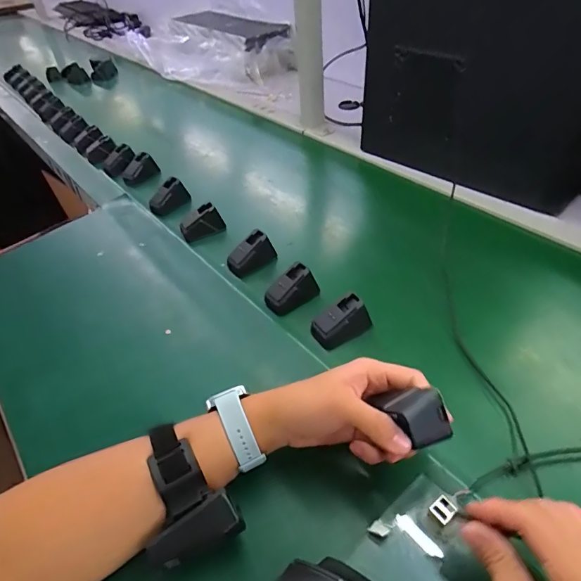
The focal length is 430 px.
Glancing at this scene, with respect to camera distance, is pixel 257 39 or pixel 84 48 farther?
pixel 84 48

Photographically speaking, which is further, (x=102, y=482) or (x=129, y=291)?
(x=129, y=291)

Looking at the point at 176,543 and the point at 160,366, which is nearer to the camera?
the point at 176,543

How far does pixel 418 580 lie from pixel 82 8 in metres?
2.557

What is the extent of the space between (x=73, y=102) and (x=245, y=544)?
146.8 centimetres

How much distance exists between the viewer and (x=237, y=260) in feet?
1.988

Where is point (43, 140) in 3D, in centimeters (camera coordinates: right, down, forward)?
(-56.7, -34.5, 98.7)

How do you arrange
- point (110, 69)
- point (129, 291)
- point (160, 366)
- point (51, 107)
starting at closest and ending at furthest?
1. point (160, 366)
2. point (129, 291)
3. point (51, 107)
4. point (110, 69)

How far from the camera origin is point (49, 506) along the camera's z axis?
1.078ft

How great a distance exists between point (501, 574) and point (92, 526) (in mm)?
291

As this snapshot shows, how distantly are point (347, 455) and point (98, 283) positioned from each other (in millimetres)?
458

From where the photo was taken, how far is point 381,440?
32.2cm

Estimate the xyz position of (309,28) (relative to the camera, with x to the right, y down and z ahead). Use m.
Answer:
(0.040, -0.561, 0.920)

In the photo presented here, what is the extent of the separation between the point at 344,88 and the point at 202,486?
3.088 feet

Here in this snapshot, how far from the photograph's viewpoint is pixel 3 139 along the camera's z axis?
134.7 cm

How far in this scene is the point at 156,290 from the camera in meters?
0.598

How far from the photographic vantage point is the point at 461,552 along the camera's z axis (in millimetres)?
329

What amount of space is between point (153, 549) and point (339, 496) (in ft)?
0.524

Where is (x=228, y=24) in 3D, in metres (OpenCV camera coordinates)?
(-0.180, -0.779, 1.255)

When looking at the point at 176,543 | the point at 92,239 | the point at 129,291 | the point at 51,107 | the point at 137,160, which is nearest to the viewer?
the point at 176,543

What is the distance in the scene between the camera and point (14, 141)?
1.350 meters

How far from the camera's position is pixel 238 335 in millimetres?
542

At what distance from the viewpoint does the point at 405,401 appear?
13.34 inches
